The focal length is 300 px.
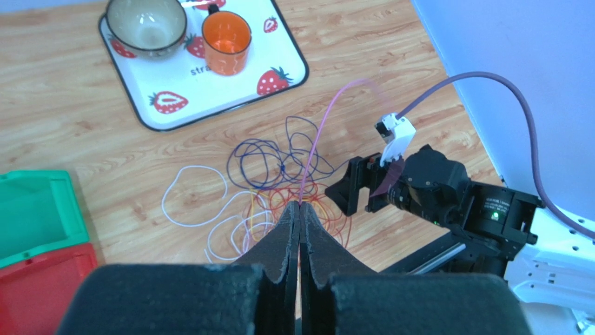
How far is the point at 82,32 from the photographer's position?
0.557 m

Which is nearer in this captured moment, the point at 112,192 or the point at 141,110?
the point at 112,192

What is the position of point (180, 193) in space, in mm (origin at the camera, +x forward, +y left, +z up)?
(541, 218, -42)

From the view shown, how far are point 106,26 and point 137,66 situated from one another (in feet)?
0.304

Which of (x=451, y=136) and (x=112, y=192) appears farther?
(x=451, y=136)

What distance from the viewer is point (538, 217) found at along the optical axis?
350 mm

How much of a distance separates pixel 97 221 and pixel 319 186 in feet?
1.301

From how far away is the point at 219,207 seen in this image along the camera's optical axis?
1.819 ft

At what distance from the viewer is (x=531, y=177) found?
74.0 centimetres

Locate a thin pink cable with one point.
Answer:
(319,131)

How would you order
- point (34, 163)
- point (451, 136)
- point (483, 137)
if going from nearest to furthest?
1. point (34, 163)
2. point (451, 136)
3. point (483, 137)

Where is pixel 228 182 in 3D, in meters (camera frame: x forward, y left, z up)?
(0.568, 0.138, -0.023)

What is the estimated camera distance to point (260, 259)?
0.079 metres

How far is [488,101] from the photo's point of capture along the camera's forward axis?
30.46 inches

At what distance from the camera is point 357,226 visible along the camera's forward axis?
0.619m

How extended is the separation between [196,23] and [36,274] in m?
0.525

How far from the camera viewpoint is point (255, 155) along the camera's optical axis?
1.951 feet

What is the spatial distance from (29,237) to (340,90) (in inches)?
24.56
